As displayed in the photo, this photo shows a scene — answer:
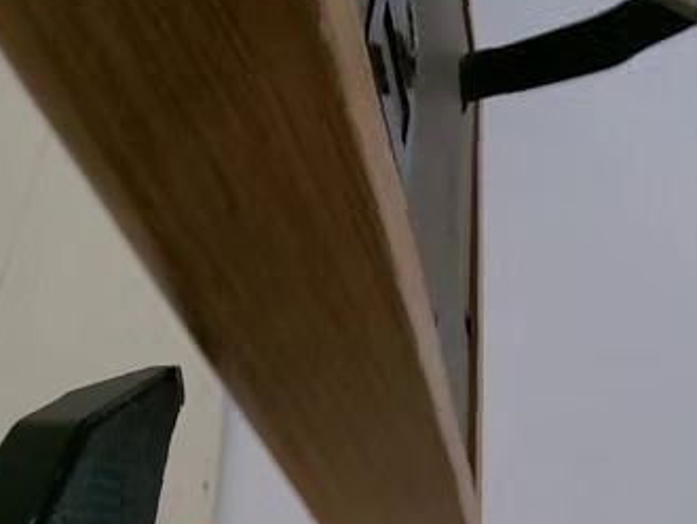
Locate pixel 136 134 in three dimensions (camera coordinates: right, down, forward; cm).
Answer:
(-2.0, -1.2, 8.0)

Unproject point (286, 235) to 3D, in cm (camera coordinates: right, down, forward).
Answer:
(-0.6, -0.3, 8.8)

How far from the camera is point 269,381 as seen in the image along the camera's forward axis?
0.11 metres

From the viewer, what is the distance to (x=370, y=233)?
8.7 centimetres

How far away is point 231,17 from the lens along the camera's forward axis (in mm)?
71

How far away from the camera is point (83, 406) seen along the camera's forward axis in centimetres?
8.0

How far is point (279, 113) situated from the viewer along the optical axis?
7.7 cm

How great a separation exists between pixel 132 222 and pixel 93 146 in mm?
10

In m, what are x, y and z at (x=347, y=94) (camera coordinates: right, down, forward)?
(0.000, -0.015, 0.075)

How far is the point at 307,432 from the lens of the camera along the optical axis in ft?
0.38

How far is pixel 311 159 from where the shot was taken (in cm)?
8.0

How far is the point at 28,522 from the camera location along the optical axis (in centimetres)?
6.4

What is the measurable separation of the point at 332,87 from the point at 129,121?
1.9 cm

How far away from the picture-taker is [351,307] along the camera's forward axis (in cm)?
9.6

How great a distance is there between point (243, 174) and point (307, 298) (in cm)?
1.9
